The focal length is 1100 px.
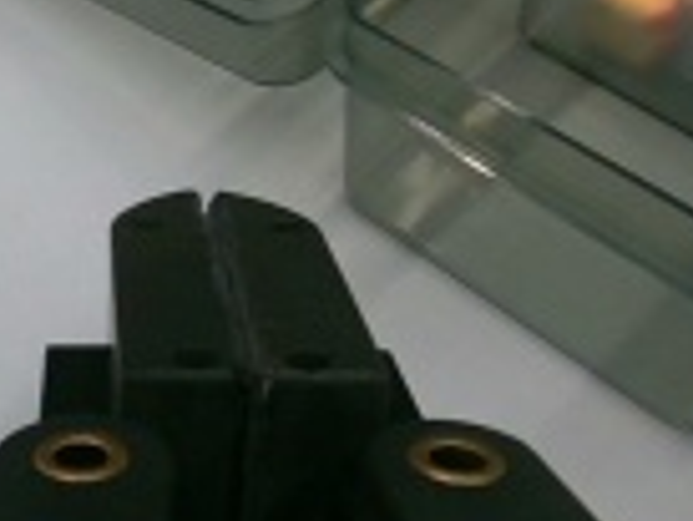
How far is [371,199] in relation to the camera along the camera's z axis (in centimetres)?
17.0

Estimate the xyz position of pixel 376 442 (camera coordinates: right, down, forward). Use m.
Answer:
(0.002, 0.013, 0.081)

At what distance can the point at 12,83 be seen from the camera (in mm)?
191

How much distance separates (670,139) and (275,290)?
10.7cm

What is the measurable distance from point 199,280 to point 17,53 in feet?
0.378

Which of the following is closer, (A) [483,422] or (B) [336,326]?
(B) [336,326]

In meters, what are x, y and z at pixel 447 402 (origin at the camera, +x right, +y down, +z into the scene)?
(0.013, 0.020, 0.159)

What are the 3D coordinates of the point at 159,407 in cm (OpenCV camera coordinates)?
(-1.4, 1.1, 8.3)

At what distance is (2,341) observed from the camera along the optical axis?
0.161 m

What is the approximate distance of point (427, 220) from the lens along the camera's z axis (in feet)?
0.538

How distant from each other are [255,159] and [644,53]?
0.061m

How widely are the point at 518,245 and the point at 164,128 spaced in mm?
66

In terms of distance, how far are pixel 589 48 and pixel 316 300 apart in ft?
0.348

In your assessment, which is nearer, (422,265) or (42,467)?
(42,467)

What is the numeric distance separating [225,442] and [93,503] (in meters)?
0.016

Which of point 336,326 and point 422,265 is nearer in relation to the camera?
point 336,326

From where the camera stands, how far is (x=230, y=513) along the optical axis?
0.282 feet

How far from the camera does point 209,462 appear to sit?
0.084 m

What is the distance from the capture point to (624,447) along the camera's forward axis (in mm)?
158

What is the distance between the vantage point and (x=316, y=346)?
0.088m

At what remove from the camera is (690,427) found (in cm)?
15.6
